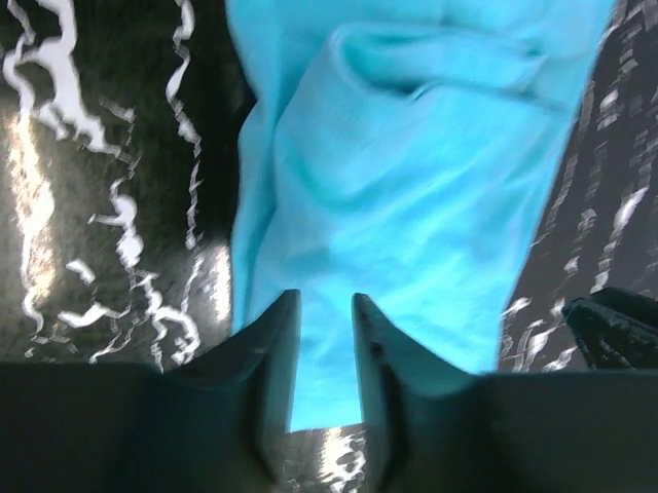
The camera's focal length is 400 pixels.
how far in front of the tool tip is the shirt located at <411, 205>, along the approach
In mm, please. Format: JSON Answer: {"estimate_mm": 48}
Should the TCP slide left or right to align with the shirt located at <411, 205>? Format: JSON Answer: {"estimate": "right"}
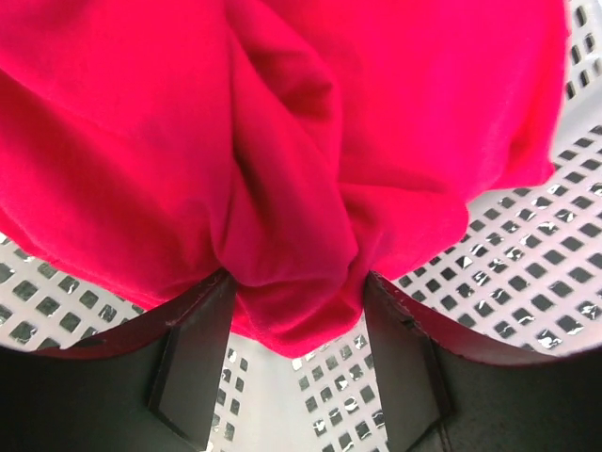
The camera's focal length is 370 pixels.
how far in front of the tool tip is the red t-shirt located at <283, 141>, along the approach
In mm, please. Format: JSON Answer: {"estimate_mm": 12}
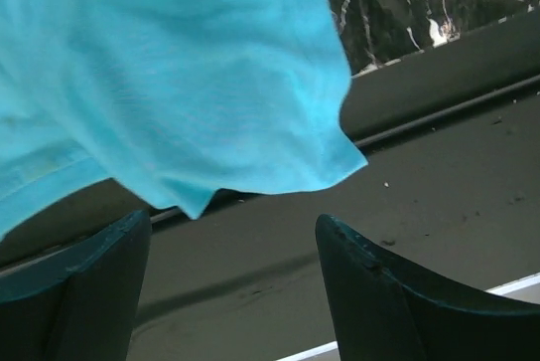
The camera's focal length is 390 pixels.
how far in front of the tool tip is the hem located at <66, 181>, along the approach
In mm, please. Format: JSON Answer: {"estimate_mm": 44}
